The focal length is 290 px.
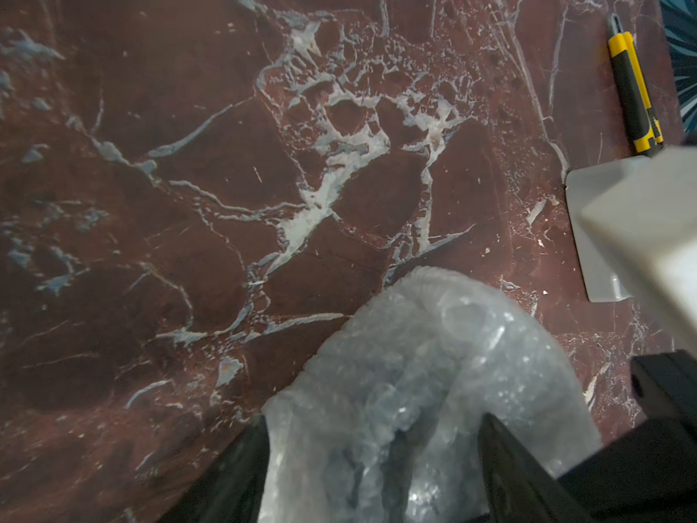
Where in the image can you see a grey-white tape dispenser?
(596,236)

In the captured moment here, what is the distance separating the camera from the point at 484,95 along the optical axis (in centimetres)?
22.8

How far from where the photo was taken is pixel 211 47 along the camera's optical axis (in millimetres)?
155

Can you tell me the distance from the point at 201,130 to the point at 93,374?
0.112 meters

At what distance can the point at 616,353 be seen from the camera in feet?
0.921

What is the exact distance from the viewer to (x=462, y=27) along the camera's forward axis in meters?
0.223

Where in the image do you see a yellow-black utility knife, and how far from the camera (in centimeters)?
(633, 91), 29.9 centimeters

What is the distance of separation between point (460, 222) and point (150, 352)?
0.197 meters

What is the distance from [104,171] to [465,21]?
0.260 meters

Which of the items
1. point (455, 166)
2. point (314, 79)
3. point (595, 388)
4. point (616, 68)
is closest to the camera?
point (314, 79)

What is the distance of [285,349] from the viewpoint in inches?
6.31

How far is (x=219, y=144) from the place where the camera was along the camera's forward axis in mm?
154

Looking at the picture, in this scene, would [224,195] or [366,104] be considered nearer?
[224,195]

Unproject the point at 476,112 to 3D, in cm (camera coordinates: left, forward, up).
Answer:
(-10.2, 22.4, 11.0)

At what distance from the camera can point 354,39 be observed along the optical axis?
0.612 ft

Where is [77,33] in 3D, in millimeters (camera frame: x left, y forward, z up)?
(116, 136, 92)

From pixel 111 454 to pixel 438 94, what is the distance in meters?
0.265

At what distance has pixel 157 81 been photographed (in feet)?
0.478

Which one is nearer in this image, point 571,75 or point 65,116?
point 65,116
